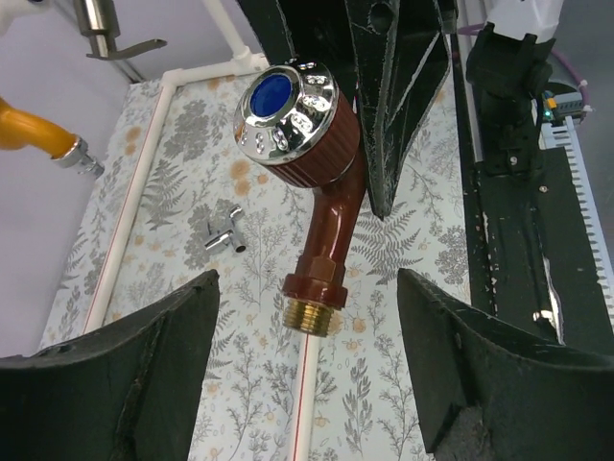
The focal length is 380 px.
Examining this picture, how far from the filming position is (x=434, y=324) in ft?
0.347

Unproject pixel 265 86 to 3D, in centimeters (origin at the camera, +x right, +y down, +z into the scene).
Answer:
(-1.5, -4.6, 12.0)

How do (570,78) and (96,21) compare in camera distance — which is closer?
(96,21)

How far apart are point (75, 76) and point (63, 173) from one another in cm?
20.7

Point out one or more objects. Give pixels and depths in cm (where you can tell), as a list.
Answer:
- small silver faucet (224,237): 58.7 cm
- thread (314,311)

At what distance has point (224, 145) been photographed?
2.281ft

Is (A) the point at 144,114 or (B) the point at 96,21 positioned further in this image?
(A) the point at 144,114

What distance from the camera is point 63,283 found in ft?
2.249

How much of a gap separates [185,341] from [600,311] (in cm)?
46.7

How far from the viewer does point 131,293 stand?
627mm

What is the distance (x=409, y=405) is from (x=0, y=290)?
2.137ft

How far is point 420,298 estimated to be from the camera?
0.119 metres

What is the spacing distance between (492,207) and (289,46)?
0.427 meters

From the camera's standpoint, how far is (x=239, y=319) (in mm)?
547

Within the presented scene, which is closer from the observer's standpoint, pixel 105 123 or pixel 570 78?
pixel 570 78

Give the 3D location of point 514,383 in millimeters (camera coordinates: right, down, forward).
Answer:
(35, 26, 65)

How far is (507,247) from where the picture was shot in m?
0.467

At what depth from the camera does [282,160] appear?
11.7cm
